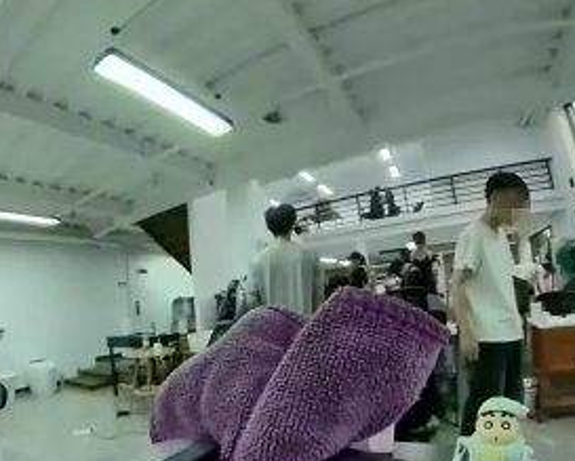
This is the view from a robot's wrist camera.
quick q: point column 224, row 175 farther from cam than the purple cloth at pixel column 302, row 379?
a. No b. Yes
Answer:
b.
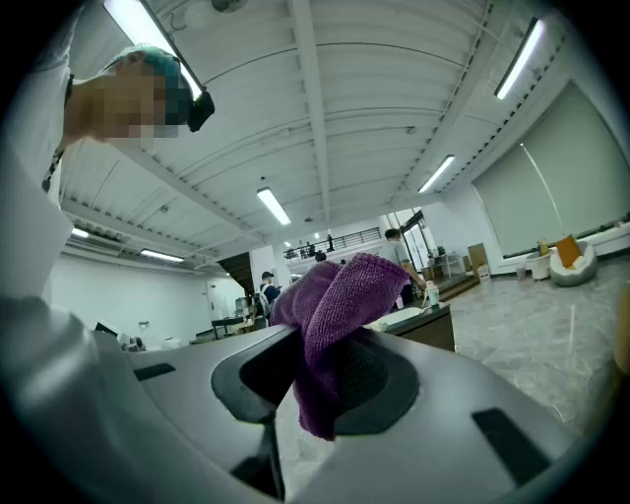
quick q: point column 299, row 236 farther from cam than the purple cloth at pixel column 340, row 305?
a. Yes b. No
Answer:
a.
